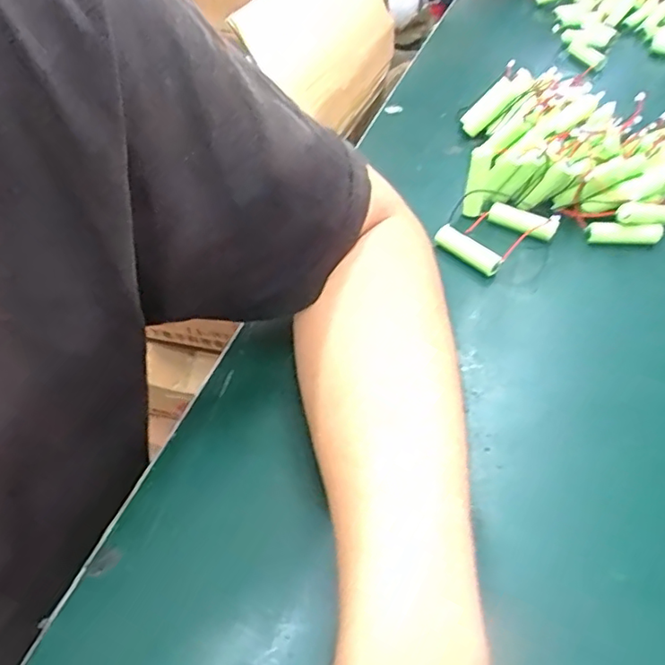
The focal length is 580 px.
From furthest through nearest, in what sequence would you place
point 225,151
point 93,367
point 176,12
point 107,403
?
point 107,403, point 93,367, point 225,151, point 176,12

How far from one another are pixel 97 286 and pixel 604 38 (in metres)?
0.724

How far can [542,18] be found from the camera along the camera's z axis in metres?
0.768

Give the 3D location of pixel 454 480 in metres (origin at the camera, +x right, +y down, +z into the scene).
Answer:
(0.054, 0.065, 0.254)

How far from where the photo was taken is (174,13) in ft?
0.685

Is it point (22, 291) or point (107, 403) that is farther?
point (107, 403)

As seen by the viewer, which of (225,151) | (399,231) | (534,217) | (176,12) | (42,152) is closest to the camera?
(42,152)

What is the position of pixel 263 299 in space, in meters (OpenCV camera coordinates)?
(-0.034, -0.016, 0.286)

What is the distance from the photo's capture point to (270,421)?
31.2cm

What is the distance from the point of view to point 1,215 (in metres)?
0.193

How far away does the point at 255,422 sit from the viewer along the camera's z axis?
0.317m

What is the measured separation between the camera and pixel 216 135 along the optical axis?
0.757 ft

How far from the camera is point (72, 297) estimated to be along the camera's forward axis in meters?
0.230

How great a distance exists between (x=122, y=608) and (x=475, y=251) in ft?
0.998

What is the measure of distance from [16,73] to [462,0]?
898 millimetres

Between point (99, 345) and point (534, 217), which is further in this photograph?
point (534, 217)

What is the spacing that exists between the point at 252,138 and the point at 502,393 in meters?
0.201

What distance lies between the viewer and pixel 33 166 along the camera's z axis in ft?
0.627

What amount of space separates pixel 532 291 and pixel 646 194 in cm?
12.6

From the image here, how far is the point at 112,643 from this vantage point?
252 millimetres

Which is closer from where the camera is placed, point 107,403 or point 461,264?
point 107,403

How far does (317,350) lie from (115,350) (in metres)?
0.095

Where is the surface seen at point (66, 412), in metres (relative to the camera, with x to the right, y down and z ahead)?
(-0.124, 0.037, 0.268)
